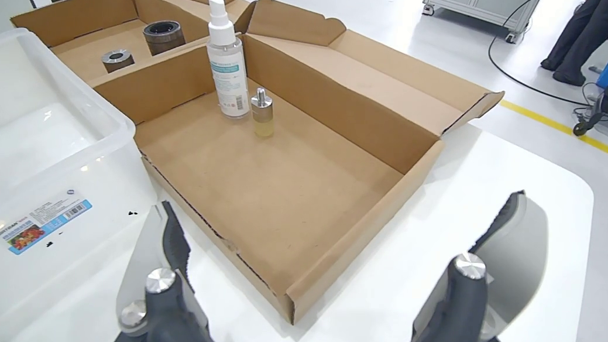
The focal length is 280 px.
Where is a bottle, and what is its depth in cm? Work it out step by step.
Pixel: (226, 61)
Endpoints: (209, 59), (242, 54)
Size in the image = √((242 − 209)² + (59 − 54)²) = 33 px
Real size ≈ 3.9 cm
Distance = focal length × real size ÷ size in the image = 280 × 3.9 ÷ 33 = 33.1 cm
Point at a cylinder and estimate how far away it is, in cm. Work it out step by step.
Pixel: (165, 36)
Endpoints: (146, 42), (181, 28)
Size in the image = √((181 − 146)² + (42 − 28)²) = 38 px
Real size ≈ 5.1 cm
Distance = focal length × real size ÷ size in the image = 280 × 5.1 ÷ 38 = 37.6 cm
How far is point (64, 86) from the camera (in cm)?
29.2
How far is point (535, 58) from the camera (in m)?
2.185
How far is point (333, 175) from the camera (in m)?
0.328
